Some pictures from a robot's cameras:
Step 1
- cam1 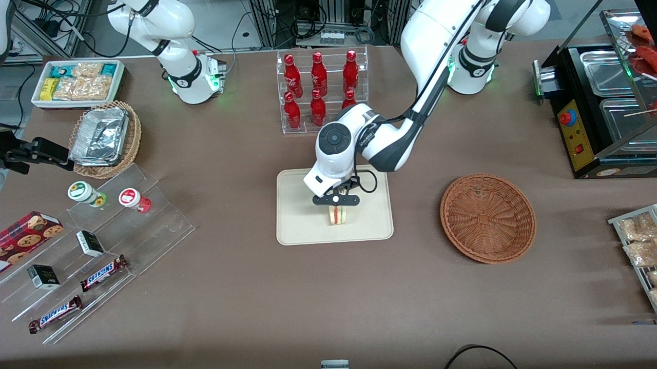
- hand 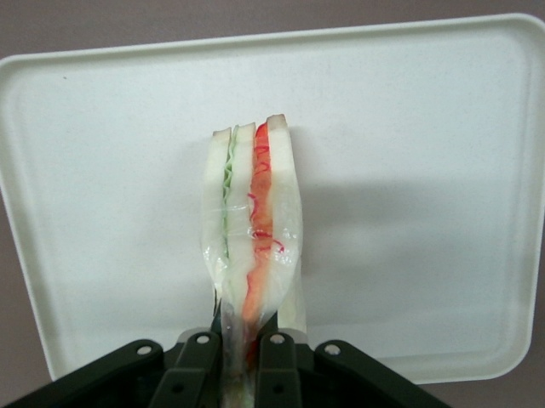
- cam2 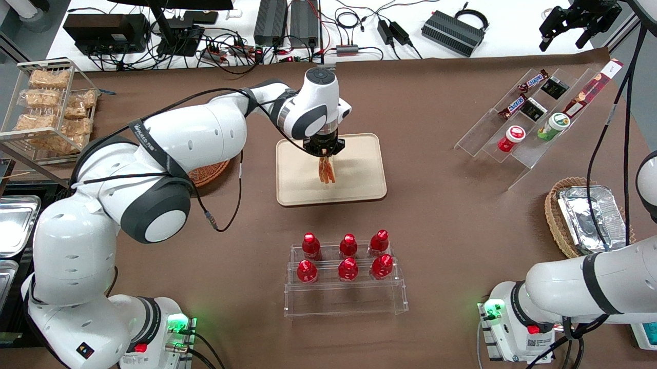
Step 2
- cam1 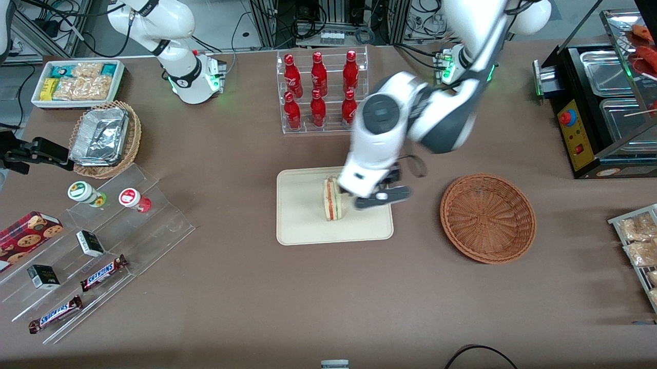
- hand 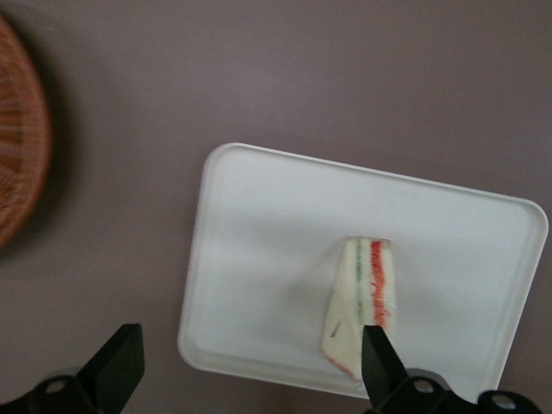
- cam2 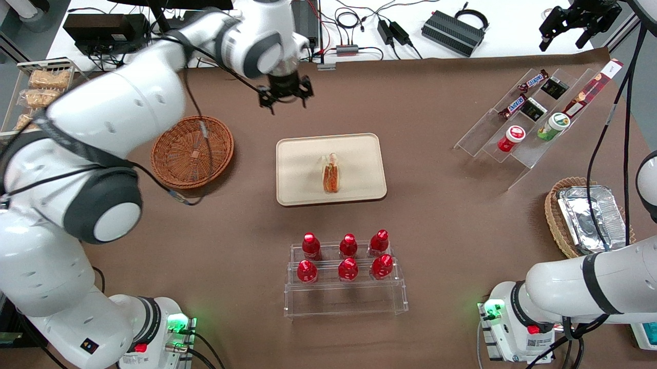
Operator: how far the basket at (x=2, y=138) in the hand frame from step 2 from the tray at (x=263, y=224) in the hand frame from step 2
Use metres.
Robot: Estimated: 0.286 m.
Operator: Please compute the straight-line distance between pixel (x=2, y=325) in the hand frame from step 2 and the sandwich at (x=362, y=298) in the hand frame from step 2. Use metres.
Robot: 0.418 m or so.
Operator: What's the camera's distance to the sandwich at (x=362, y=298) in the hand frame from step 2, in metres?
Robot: The sandwich at (x=362, y=298) in the hand frame from step 2 sits about 0.373 m away.
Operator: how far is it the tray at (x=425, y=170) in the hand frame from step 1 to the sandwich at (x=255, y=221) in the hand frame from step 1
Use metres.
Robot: That's roughly 0.150 m.
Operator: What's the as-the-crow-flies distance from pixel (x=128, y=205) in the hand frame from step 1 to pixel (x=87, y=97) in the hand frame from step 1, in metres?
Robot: My estimate is 0.079 m.
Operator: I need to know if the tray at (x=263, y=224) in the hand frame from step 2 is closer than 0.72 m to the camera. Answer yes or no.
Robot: Yes
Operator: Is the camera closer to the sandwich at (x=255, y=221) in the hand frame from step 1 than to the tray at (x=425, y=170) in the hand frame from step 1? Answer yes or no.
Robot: Yes
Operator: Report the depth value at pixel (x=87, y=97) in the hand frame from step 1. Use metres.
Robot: Maybe 0.226 m.
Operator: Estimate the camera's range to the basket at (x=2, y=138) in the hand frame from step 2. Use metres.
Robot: Looks like 0.393 m.
